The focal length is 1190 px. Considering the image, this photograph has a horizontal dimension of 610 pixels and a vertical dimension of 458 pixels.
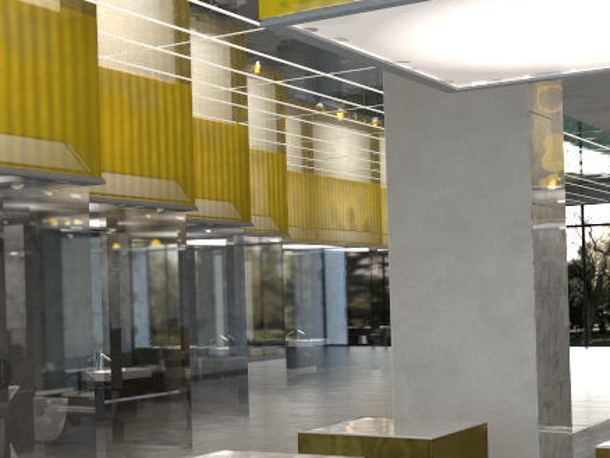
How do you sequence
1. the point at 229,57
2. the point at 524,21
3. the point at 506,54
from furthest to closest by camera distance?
the point at 229,57, the point at 506,54, the point at 524,21

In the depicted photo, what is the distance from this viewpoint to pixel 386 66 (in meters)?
9.29

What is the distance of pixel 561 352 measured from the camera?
14559mm

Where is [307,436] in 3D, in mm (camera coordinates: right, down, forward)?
(3, 1951, 11357)

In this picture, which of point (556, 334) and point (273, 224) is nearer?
point (556, 334)

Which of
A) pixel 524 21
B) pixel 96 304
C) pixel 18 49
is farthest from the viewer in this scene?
pixel 96 304

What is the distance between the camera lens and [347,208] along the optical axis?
36.8 m

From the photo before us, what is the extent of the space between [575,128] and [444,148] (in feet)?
47.3

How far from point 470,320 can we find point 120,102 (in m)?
6.52

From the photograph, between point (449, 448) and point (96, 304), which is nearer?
point (449, 448)

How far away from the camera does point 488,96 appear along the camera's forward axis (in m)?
14.0

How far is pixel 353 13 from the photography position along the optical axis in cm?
748

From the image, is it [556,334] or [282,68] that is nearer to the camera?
[556,334]

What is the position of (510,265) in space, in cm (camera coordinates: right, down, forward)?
(217, 41, 1380)

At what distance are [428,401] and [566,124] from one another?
1420 centimetres

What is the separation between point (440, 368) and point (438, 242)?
142cm

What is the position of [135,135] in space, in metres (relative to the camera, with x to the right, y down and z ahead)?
(-2.54, -1.42, 17.99)

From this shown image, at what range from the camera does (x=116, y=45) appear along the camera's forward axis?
53.0ft

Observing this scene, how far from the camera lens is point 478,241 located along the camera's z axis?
14.0 metres

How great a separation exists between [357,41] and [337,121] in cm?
1636

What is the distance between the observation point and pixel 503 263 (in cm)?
1384

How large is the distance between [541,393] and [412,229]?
2284 millimetres

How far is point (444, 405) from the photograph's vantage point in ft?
46.1
